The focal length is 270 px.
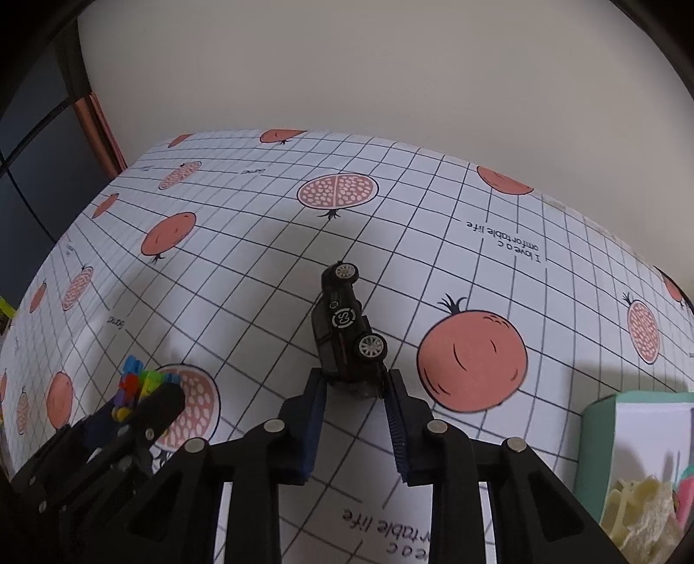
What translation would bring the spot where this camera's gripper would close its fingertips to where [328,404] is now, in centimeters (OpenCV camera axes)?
(-1.3, 1.5, 0.3)

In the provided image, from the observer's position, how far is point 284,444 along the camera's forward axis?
0.074 meters

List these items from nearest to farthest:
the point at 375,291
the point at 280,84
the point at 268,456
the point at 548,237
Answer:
the point at 268,456
the point at 375,291
the point at 548,237
the point at 280,84

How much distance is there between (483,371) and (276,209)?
8.01 inches

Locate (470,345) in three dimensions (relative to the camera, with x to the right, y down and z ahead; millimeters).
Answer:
(69, 23, 144)

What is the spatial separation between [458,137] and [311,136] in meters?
0.185

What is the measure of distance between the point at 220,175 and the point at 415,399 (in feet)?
1.037

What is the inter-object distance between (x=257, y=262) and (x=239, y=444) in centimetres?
14.2

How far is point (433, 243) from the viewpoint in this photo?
0.608 feet

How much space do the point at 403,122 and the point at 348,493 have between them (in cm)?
35.8

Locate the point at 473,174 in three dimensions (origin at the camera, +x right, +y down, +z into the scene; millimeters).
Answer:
(127, -137, 233)

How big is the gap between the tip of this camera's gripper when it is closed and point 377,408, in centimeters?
2.0

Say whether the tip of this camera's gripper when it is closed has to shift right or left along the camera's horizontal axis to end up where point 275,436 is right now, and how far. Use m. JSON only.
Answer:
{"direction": "left", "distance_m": 0.025}

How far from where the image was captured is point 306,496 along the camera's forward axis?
10.7 cm

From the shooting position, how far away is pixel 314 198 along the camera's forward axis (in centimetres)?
22.1

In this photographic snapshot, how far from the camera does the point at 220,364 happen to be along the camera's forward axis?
0.479ft

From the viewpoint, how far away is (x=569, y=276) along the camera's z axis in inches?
6.45

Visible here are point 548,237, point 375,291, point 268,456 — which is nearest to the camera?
point 268,456

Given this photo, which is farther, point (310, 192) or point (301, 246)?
point (310, 192)

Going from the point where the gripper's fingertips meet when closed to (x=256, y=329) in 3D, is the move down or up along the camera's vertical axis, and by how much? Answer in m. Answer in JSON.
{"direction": "up", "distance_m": 0.022}

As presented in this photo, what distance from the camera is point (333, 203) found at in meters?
0.215

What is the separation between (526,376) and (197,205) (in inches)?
12.85

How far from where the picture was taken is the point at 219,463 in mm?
63

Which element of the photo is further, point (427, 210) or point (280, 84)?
point (280, 84)

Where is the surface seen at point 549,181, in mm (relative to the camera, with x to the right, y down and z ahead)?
(232, -146, 223)

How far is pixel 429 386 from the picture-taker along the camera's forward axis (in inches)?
5.27

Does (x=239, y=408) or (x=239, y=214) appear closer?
(x=239, y=408)
